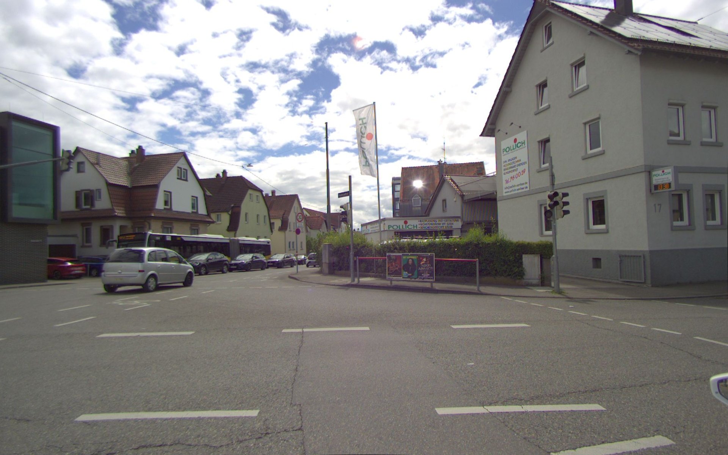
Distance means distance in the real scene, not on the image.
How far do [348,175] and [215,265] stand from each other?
15.5 m

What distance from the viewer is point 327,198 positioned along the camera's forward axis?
29194 millimetres

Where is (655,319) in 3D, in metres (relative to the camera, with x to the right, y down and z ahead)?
(5.56, 1.65, 7.21)

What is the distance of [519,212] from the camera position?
20.2m

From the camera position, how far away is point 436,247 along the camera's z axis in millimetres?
14504

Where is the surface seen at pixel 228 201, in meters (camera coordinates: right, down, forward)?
(-17.18, -3.41, 46.30)

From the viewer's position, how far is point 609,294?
11084mm

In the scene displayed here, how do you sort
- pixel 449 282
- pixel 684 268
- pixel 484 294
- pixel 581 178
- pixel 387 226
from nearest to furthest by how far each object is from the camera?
pixel 484 294
pixel 449 282
pixel 684 268
pixel 581 178
pixel 387 226

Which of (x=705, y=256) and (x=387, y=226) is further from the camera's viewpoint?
(x=387, y=226)

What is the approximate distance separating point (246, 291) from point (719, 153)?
1860 cm

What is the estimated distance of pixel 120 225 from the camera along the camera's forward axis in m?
32.6

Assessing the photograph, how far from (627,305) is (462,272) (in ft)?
18.9

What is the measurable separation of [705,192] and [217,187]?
4752cm

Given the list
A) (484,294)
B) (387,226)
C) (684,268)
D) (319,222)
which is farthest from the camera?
(319,222)

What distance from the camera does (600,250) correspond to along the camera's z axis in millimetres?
15252

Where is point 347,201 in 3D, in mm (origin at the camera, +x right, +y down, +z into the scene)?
(-789, -1143, 15638)

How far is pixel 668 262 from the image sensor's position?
1375 cm

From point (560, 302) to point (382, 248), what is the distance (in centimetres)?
799

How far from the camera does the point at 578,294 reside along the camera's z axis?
36.4 ft

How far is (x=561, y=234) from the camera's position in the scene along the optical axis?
17392 millimetres

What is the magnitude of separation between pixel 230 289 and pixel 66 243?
89.4 ft

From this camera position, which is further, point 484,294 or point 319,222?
point 319,222

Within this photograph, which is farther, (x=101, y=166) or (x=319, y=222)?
(x=319, y=222)
